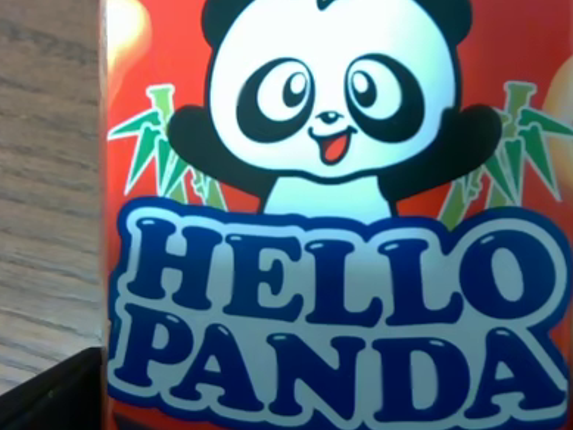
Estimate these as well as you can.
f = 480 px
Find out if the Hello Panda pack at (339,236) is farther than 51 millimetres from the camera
yes
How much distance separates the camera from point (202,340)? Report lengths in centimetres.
roughly 6.8 centimetres
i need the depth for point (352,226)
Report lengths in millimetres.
roughly 64 millimetres
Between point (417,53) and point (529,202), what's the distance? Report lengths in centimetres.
roughly 2.5 centimetres
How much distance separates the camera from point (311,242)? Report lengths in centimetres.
roughly 6.5 centimetres
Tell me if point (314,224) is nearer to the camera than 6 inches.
yes
